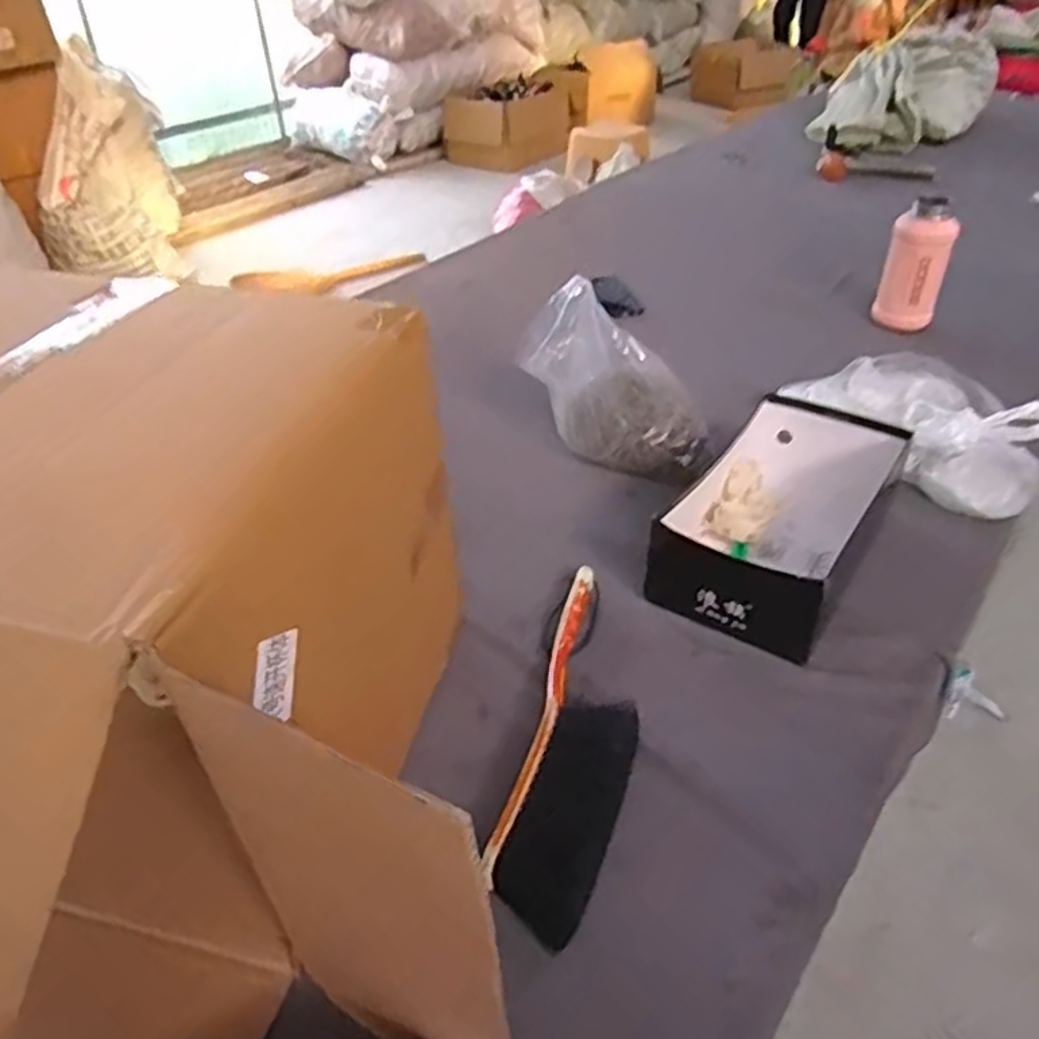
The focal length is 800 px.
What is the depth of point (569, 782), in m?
0.671
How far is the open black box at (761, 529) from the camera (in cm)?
88.4
